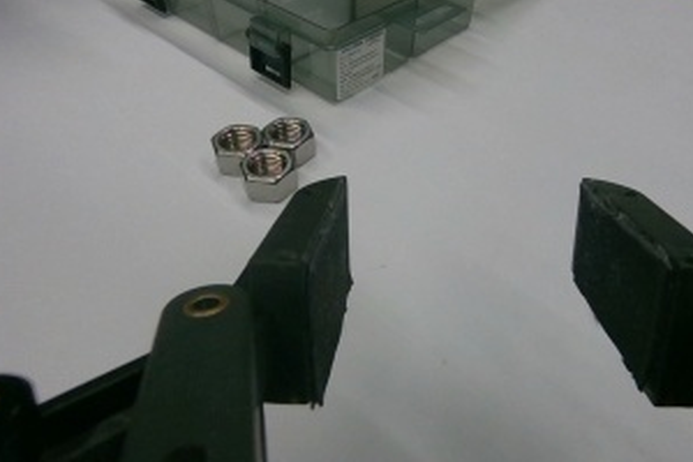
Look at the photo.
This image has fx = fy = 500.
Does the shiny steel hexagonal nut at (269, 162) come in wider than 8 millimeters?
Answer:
yes
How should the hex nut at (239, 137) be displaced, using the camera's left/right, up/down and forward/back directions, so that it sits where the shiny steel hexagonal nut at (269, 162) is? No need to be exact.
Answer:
right: 16 millimeters; down: 11 millimeters; back: 9 millimeters
